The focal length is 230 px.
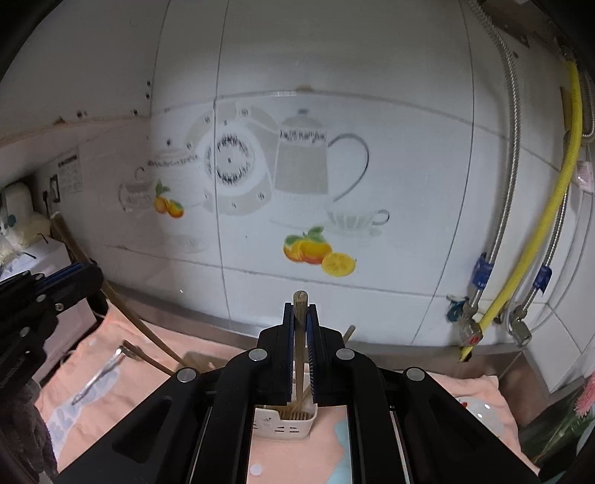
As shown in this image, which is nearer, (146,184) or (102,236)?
(146,184)

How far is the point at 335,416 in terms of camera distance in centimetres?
32.9

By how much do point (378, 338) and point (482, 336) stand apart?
0.582 feet

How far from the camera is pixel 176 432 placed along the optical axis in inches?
1.61

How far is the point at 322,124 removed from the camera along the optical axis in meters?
0.230

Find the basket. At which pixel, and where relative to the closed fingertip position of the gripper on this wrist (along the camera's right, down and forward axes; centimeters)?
(285, 424), offset (-1.7, 19.4, 11.5)

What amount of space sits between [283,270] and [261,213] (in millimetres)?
87

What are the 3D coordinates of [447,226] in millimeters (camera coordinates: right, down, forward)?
(196, -35, 250)

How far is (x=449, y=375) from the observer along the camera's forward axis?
0.325 meters

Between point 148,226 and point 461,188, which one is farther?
point 148,226

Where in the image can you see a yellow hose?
[536,231]

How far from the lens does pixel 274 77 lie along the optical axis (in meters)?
0.213

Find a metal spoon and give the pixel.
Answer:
[100, 376]

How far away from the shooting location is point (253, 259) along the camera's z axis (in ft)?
1.076

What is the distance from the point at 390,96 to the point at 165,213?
361 mm

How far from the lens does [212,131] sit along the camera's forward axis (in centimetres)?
25.5

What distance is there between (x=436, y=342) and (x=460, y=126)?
1.145ft

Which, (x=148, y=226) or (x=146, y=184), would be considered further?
(x=148, y=226)

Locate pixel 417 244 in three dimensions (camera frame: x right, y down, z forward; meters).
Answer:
(0.158, -0.012, 0.270)

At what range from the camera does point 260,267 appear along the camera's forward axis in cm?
33.2
